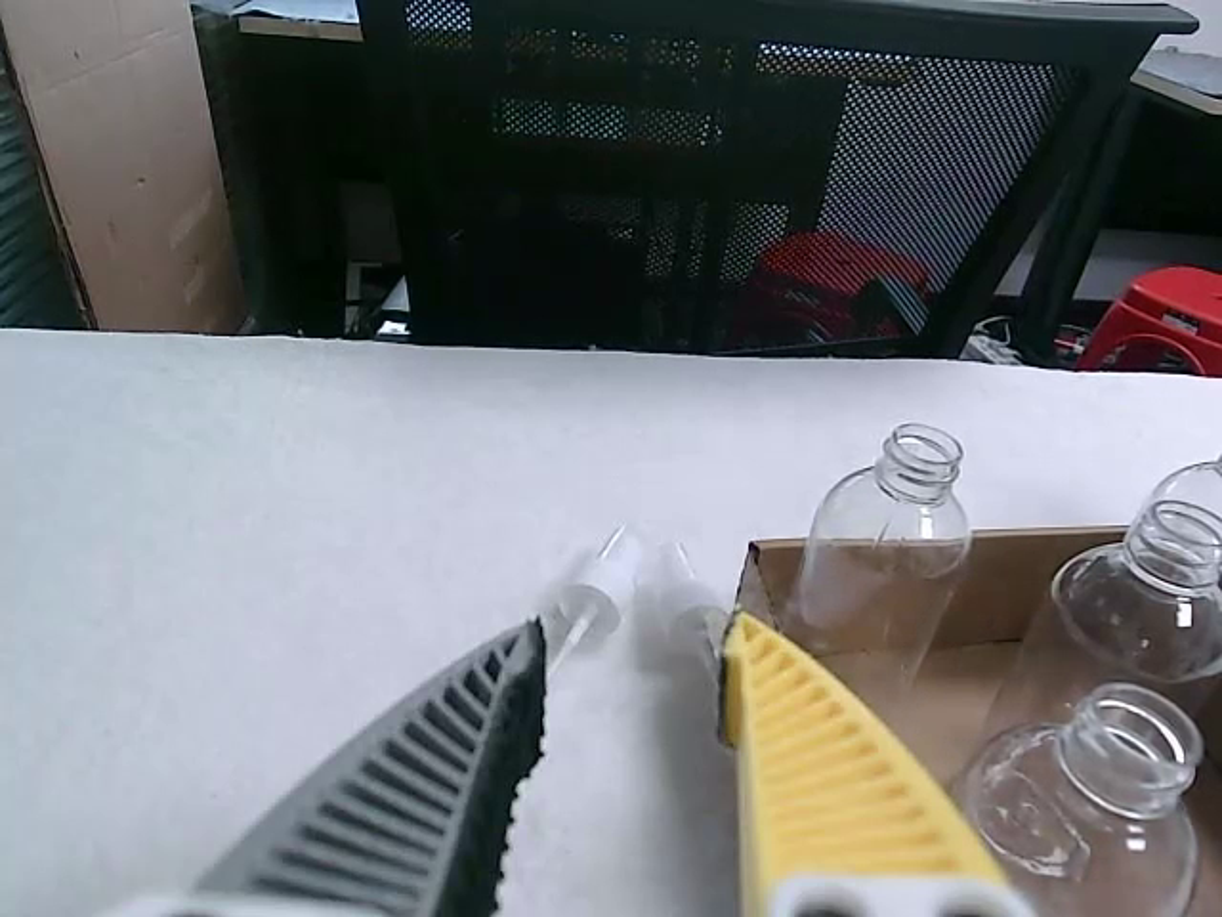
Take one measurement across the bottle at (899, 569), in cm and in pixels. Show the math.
True size ≈ 4.3 cm
Edges: (812, 529), (951, 593)
Size in pixels = √((951 − 812)² + (593 − 529)²) = 153 px
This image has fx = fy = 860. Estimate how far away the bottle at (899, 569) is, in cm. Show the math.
Depth = focal length × true size / size in pixels = 860 × 4.3 / 153 = 24.2 cm
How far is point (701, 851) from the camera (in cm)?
26.1
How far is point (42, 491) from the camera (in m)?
0.374
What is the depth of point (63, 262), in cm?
110.0
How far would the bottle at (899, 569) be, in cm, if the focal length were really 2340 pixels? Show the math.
Depth = focal length × true size / size in pixels = 2340 × 4.3 / 153 = 65.8 cm
